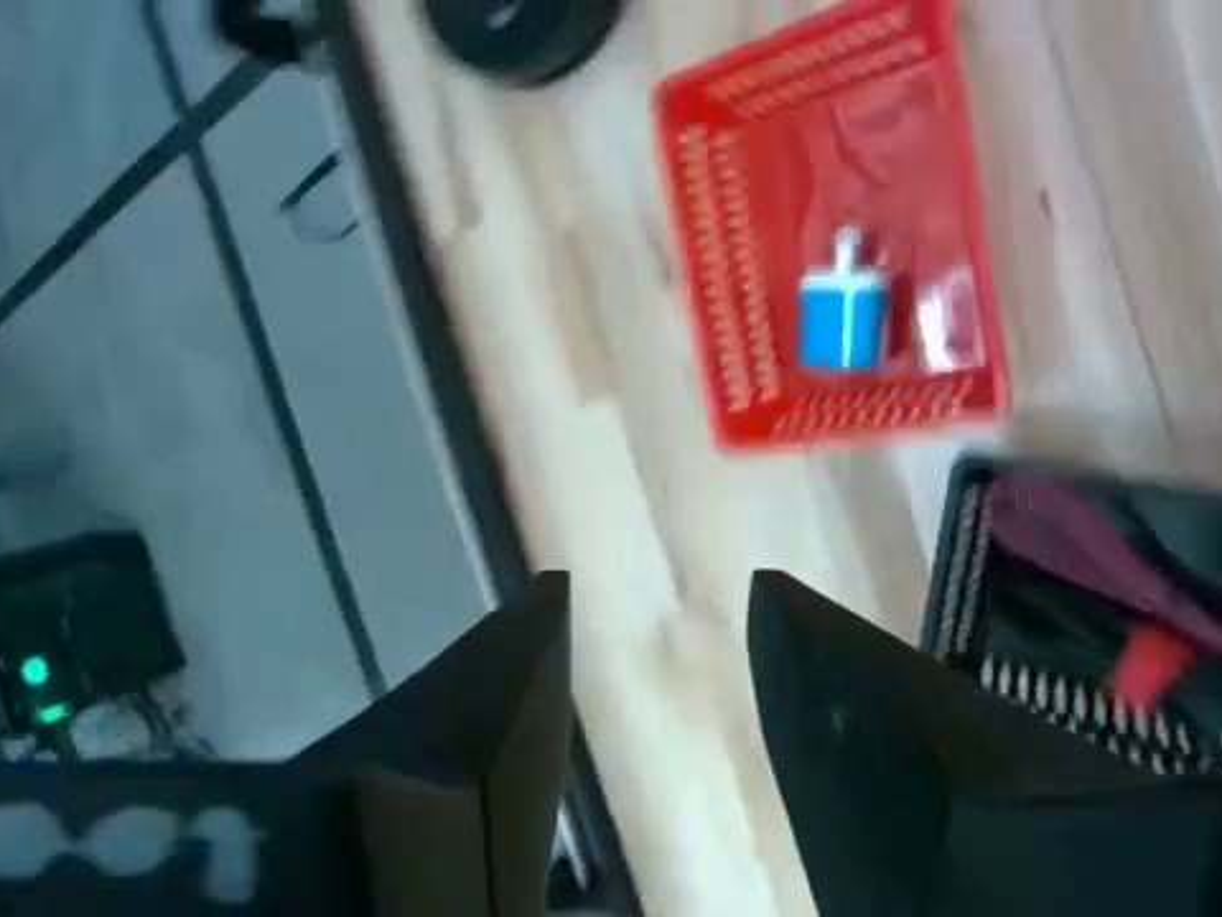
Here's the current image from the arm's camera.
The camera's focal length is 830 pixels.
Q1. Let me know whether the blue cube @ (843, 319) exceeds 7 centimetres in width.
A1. No.

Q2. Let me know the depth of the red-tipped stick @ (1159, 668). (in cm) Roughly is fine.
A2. 29 centimetres.

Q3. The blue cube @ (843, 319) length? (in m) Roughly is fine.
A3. 0.06 metres.

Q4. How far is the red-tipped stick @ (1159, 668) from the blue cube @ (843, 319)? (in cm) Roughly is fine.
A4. 17 centimetres.

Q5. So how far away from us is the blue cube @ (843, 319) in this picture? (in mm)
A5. 324 millimetres.

